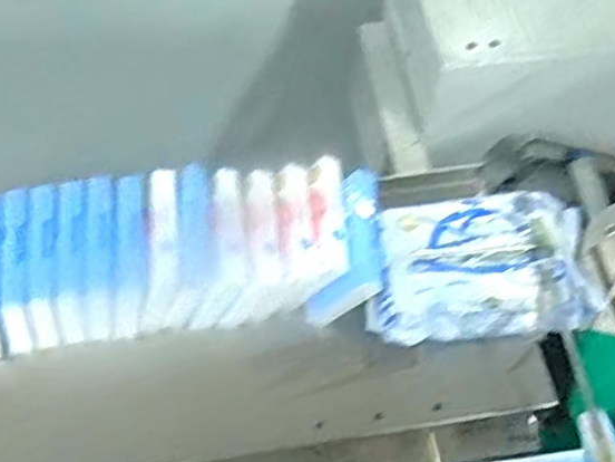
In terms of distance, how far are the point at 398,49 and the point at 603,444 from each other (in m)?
0.702

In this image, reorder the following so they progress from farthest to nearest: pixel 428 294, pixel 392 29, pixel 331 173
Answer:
1. pixel 392 29
2. pixel 331 173
3. pixel 428 294

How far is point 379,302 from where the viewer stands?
579mm

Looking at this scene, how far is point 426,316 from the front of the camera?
22.72 inches

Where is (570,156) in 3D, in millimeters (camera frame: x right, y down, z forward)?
(371, -104, 980)

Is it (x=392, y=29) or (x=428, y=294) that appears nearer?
(x=428, y=294)

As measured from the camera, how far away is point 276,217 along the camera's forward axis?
1.970ft

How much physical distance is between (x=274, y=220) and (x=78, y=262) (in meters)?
0.165

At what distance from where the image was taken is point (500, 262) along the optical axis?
22.61 inches

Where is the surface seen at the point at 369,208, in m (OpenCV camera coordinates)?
(0.054, -0.020, 0.608)

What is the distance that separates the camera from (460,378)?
60.9 centimetres

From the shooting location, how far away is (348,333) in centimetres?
61.7

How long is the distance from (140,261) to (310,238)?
0.142m

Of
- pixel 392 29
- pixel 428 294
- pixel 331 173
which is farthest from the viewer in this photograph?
pixel 392 29

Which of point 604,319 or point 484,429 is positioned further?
point 604,319

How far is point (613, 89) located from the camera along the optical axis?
104.7 centimetres

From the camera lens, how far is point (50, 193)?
614 mm

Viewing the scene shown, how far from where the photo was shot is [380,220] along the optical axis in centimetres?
60.2

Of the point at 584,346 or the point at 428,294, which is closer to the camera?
the point at 428,294

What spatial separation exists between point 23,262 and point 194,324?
149 millimetres

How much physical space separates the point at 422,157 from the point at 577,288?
40.4cm

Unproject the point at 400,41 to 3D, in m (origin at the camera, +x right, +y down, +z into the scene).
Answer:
(0.139, -0.282, 1.046)

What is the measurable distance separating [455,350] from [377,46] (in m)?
0.597
